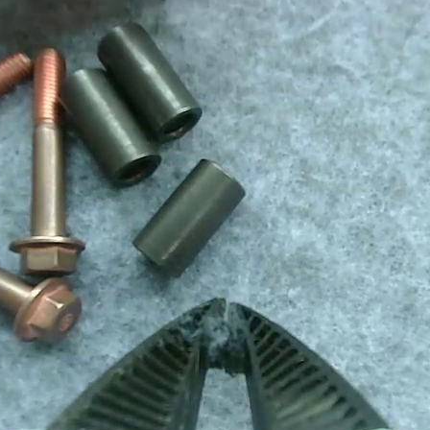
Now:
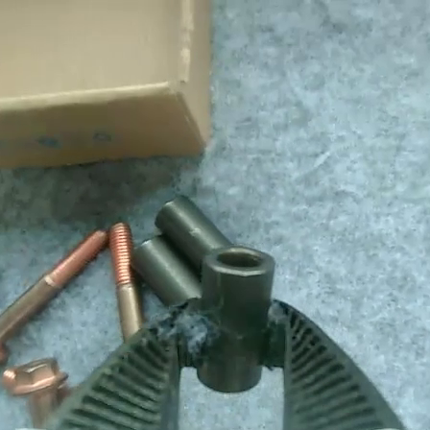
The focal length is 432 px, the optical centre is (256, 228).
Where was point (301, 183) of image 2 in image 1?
[289, 49]
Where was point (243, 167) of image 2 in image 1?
[221, 16]
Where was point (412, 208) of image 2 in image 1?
[414, 102]
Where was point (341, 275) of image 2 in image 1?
[319, 164]
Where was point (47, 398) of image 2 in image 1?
out of view
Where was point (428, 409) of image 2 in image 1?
[395, 332]
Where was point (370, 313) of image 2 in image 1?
[347, 213]
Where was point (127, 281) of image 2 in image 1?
[49, 121]
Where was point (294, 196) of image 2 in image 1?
[278, 62]
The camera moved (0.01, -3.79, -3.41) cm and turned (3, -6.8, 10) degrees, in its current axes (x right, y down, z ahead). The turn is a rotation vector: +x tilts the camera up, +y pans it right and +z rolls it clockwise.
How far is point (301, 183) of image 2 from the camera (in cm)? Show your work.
In image 1: (289, 49)
Lens distortion: small
With the camera's turn undone = (289, 49) rotated by (-3, 6.8, -10) degrees = (310, 66)
Disparity in y = 66 − 183 = -117 px
Pixels from centre = 66 − 228 = -162 px
Depth = (focal length × move down − pixels from centre × move ahead) ÷ disparity = (432 × (-3.79) − (-162) × (-3.41)) ÷ (-117) = (-1637.28 − 552.42) ÷ (-117) = -2189.7 ÷ (-117) = 18.7 cm
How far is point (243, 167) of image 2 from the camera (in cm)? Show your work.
In image 1: (221, 16)
Lens distortion: small
With the camera's turn undone = (221, 16) rotated by (-3, 6.8, -10) degrees = (239, 49)
Disparity in y = 49 − 167 = -118 px
Pixels from centre = 49 − 228 = -179 px
Depth = (focal length × move down − pixels from centre × move ahead) ÷ disparity = (432 × (-3.79) − (-179) × (-3.41)) ÷ (-118) = (-1637.28 − 610.39) ÷ (-118) = -2247.67 ÷ (-118) = 19.0 cm
